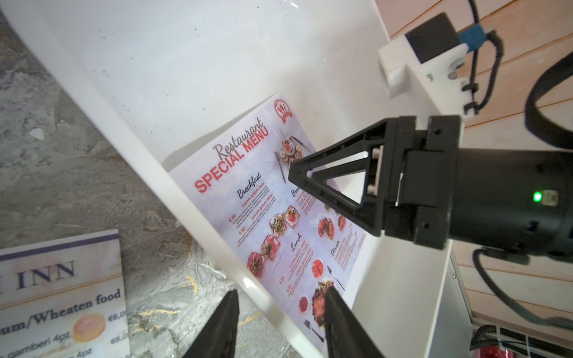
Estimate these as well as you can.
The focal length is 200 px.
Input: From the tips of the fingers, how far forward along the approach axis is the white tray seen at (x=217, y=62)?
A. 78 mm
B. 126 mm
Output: B
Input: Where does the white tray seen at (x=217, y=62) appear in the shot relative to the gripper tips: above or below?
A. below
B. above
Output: B
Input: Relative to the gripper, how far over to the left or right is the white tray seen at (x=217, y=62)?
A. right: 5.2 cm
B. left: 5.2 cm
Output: B
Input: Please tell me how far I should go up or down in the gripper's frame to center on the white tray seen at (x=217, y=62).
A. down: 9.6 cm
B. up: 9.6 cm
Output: B
